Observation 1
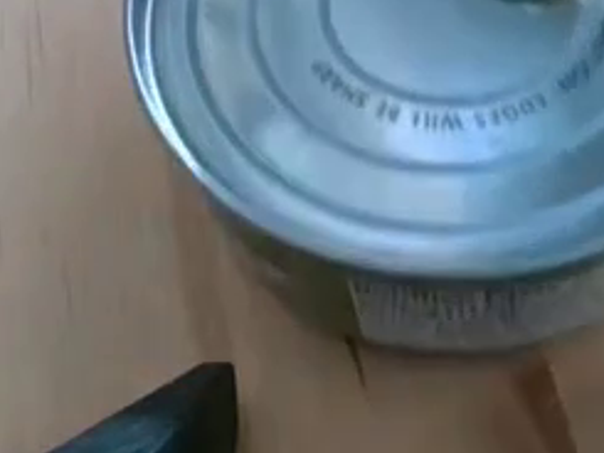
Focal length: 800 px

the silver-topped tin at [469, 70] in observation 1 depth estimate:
8.4cm
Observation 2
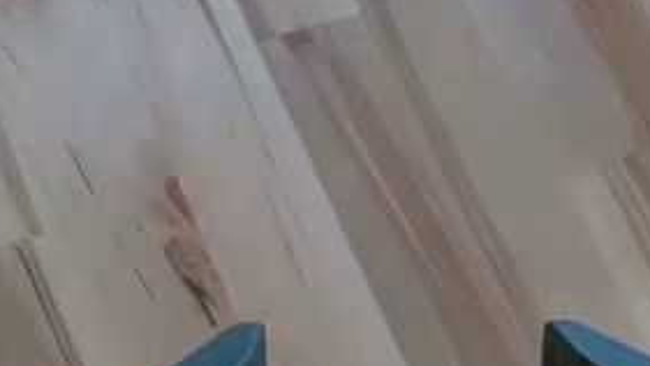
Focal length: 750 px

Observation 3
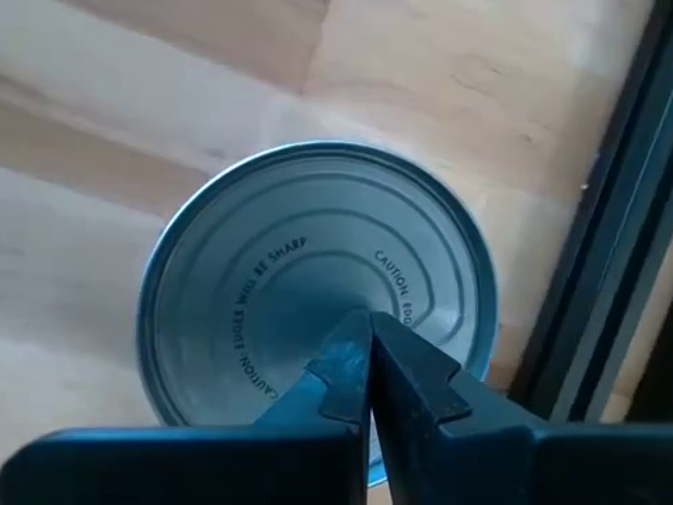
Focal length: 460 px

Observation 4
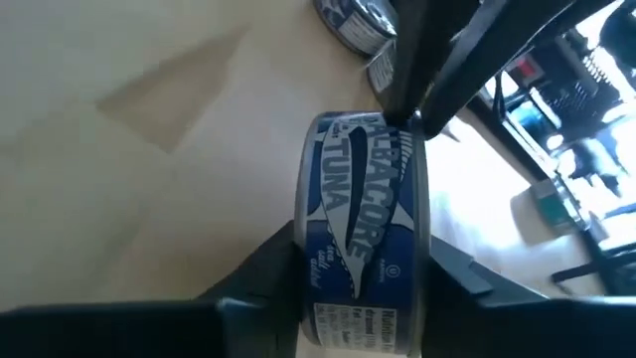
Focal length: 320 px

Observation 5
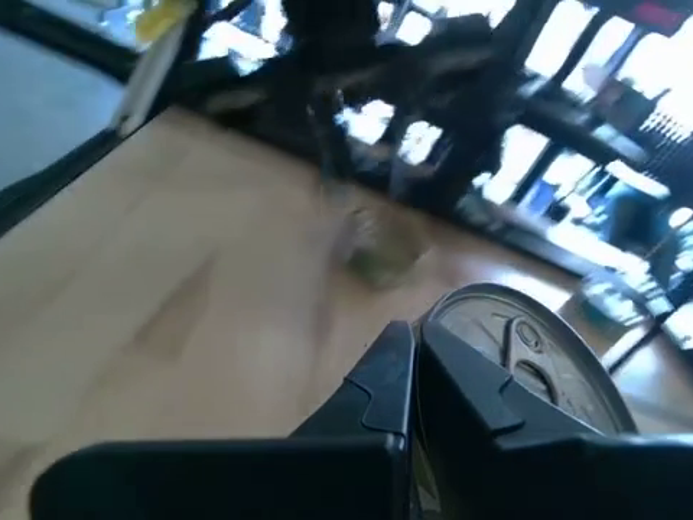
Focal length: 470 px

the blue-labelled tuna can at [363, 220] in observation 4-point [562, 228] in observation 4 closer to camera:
The blue-labelled tuna can at [363, 220] in observation 4
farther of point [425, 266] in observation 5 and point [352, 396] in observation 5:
Point [425, 266] in observation 5
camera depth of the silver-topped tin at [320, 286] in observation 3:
12.7cm
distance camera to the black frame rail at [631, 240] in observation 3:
14.1cm
